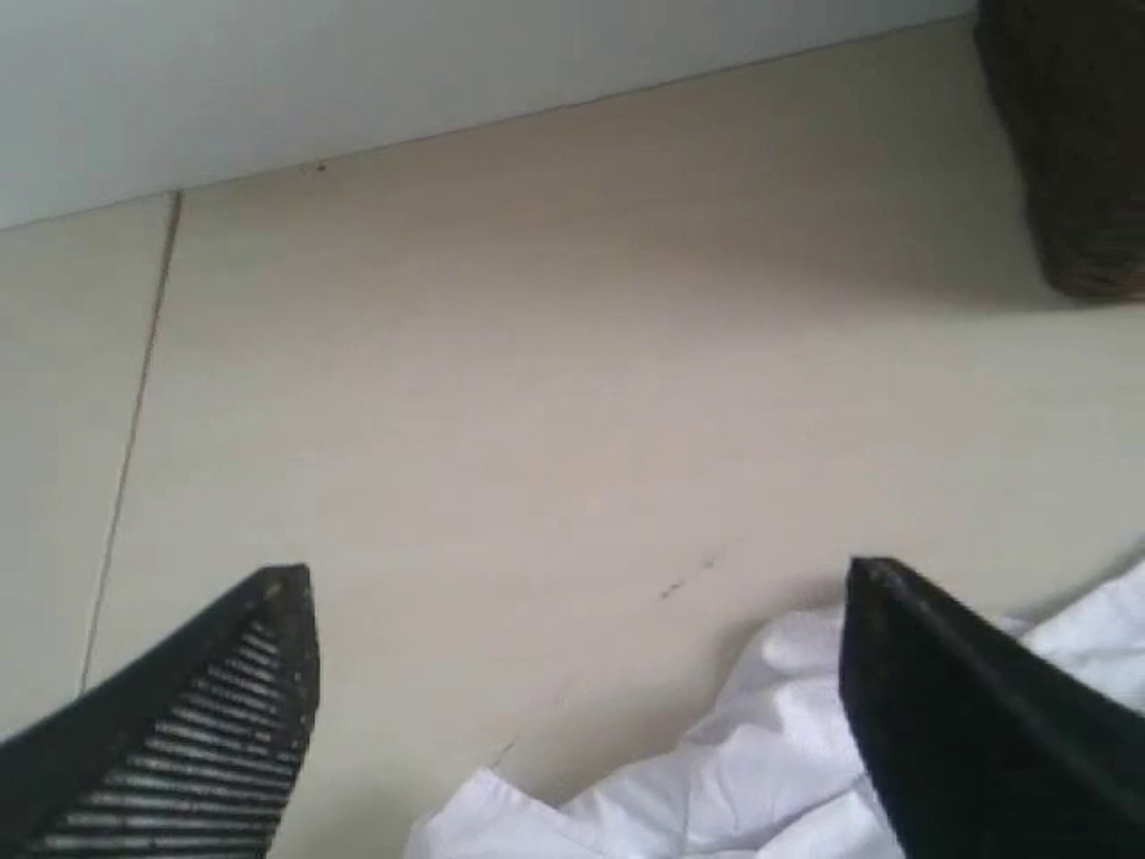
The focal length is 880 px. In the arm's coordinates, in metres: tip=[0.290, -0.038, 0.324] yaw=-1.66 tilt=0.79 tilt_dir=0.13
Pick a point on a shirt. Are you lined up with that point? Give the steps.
Shirt: at (770, 779)
Where the gripper would land if lowered straight down: (726, 726)
Gap right in the image: about 0.018 m
Gap up in the image: about -0.022 m
Image right, in the arm's axes = (cos(yaw), sin(yaw)) = (cos(-1.66), sin(-1.66)) = (-0.089, -0.996)
Image up, in the arm's axes = (-sin(yaw), cos(yaw)) = (0.996, -0.089)
Move = gap right * image right + gap up * image up = 0.018 * (-0.089, -0.996) + (-0.022) * (0.996, -0.089) = (-0.024, -0.016) m
Goal = tip + move = (0.290, -0.038) + (-0.024, -0.016) = (0.266, -0.054) m
Distance to move = sqrt((-0.024)^2 + (-0.016)^2) = 0.029 m
Lined up (within 0.02 m)? 0.029 >= 0.02, so no
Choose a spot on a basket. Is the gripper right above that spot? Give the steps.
Basket: at (1074, 145)
Where the gripper would land if lowered straight down: (726, 726)
Gap right in the image: about 0.192 m
Gap up in the image: about 0.267 m
Image right, in the arm's axes = (cos(yaw), sin(yaw)) = (cos(-1.66), sin(-1.66)) = (-0.089, -0.996)
Image up, in the arm's axes = (-sin(yaw), cos(yaw)) = (0.996, -0.089)
Move = gap right * image right + gap up * image up = 0.192 * (-0.089, -0.996) + 0.267 * (0.996, -0.089) = (0.249, -0.215) m
Goal = tip + move = (0.290, -0.038) + (0.249, -0.215) = (0.539, -0.253) m
Distance to move = sqrt(0.249^2 + (-0.215)^2) = 0.329 m
Lined up (within 0.02 m)? 0.329 >= 0.02, so no
